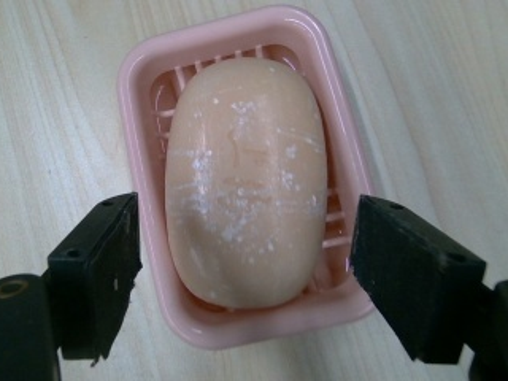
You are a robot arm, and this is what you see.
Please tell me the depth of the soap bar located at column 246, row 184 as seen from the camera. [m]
0.116 m
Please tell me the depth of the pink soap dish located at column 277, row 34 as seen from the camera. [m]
0.137 m
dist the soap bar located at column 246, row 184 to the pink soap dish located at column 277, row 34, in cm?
6.5 cm
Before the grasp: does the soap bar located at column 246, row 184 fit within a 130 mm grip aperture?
yes
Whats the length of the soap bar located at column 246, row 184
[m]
0.089 m
